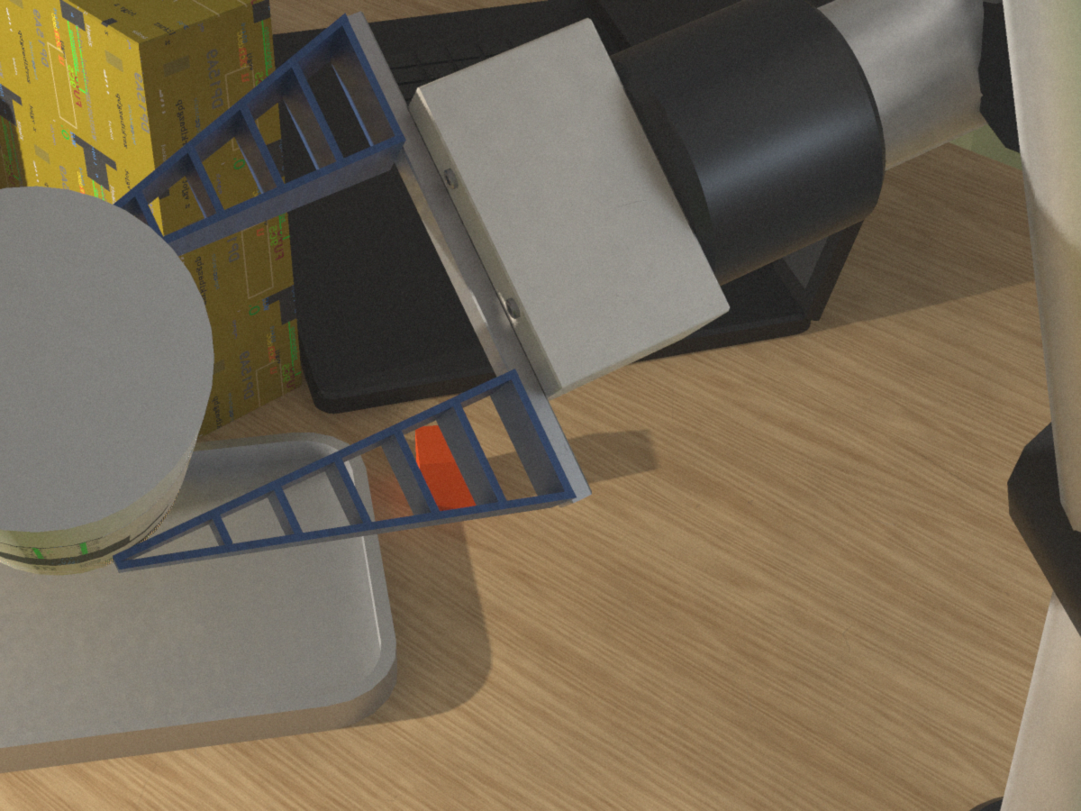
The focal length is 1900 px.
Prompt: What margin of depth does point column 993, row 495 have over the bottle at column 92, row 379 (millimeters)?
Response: about 496mm

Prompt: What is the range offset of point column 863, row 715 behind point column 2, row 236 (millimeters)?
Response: about 393mm

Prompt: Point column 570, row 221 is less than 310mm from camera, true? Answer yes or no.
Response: no

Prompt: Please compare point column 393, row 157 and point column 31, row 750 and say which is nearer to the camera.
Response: point column 393, row 157

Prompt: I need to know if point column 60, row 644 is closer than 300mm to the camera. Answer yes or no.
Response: no

